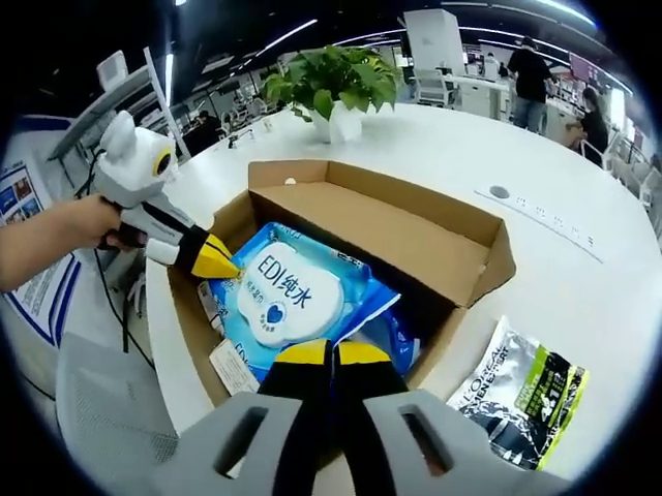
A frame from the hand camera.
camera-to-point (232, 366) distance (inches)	5
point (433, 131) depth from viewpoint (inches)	21
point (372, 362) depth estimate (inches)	3
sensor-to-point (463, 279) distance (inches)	5
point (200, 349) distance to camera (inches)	6
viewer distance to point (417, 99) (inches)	99
